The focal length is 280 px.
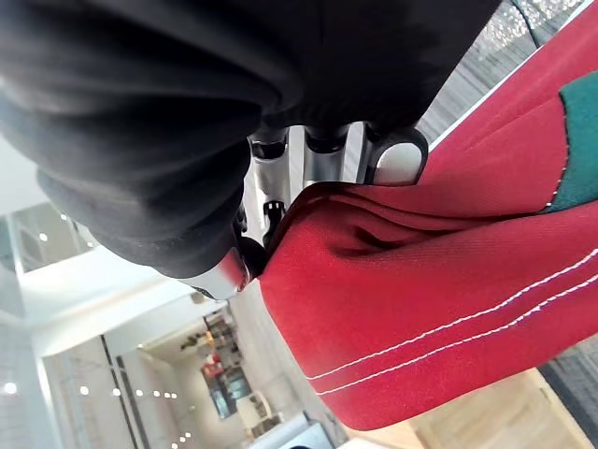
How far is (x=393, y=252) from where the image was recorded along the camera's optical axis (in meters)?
0.088

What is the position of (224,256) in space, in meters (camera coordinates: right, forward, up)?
(-0.019, 0.081, -0.006)

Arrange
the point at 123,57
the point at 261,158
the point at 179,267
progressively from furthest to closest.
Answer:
the point at 261,158, the point at 179,267, the point at 123,57

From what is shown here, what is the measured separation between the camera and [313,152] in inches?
4.28

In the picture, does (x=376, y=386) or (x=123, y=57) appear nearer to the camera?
(x=123, y=57)

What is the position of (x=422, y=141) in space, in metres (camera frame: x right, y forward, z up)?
(0.040, 0.085, 0.029)

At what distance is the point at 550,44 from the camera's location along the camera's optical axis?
125mm

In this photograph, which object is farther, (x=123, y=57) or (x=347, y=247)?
(x=347, y=247)

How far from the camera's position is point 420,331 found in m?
0.084

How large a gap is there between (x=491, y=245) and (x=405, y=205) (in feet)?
0.088

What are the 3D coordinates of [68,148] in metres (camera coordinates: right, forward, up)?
(-0.031, 0.039, 0.012)

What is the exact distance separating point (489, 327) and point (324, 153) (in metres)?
0.076

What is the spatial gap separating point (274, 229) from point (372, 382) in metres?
0.069

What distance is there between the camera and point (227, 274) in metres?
0.089

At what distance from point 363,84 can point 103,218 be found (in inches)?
2.39

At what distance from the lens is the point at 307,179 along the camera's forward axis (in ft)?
0.417

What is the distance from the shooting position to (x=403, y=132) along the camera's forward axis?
83 mm

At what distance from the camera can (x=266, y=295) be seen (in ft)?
0.359

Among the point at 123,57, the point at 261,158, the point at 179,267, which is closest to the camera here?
the point at 123,57

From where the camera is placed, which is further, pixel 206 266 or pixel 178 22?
pixel 206 266

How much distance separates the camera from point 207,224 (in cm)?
6.4

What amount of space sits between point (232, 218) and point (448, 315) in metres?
0.066

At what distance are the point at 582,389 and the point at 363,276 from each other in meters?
0.870
